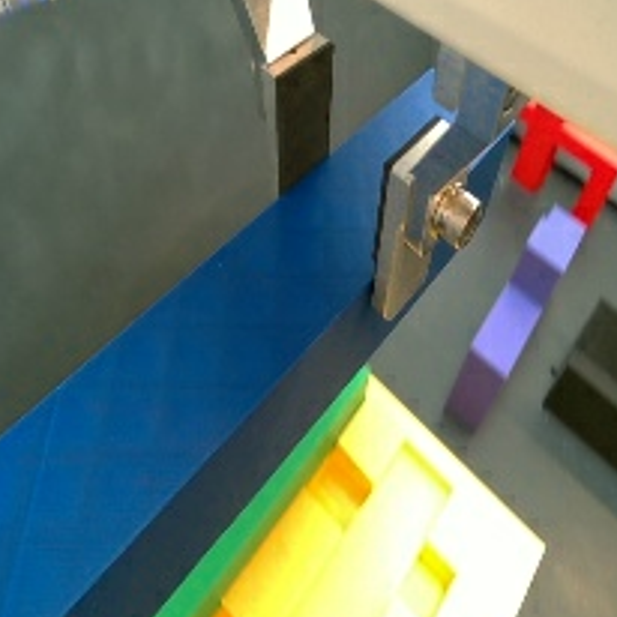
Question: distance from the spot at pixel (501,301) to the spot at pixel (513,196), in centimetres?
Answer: Just about 20 cm.

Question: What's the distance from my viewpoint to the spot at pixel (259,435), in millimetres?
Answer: It's roughly 118 mm from the lens.

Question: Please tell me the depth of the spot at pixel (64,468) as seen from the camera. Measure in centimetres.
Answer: I'd estimate 10 cm.

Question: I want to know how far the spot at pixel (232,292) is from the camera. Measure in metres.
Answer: Looks like 0.13 m.

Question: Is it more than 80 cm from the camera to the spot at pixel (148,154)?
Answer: No

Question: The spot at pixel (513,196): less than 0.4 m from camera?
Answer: No

